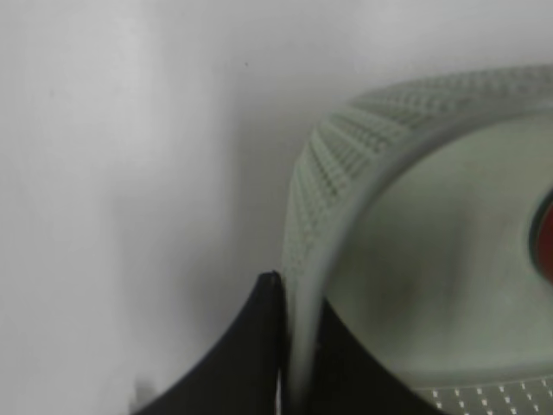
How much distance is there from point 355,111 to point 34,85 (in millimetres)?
128

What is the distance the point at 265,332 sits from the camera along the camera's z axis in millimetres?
87

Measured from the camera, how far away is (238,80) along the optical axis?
176 mm

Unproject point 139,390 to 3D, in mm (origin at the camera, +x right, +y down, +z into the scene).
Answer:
(-69, 97, 212)

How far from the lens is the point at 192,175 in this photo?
0.185m

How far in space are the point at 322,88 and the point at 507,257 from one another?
0.103 metres

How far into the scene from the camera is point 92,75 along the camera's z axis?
169mm

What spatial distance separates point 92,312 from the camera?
0.650ft

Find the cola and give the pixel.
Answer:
[544, 246]

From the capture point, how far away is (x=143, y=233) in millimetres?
190

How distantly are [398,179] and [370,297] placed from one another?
5.1 centimetres

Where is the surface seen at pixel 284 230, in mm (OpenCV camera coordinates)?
(3, 16, 195)

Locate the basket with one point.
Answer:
(346, 156)

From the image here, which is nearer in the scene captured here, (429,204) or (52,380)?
(429,204)

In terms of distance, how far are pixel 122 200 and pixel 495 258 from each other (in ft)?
0.519

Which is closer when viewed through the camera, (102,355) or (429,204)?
(429,204)

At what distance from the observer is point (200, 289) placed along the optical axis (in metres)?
0.201

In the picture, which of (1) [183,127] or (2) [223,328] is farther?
(2) [223,328]

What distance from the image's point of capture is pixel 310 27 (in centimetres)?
17.3
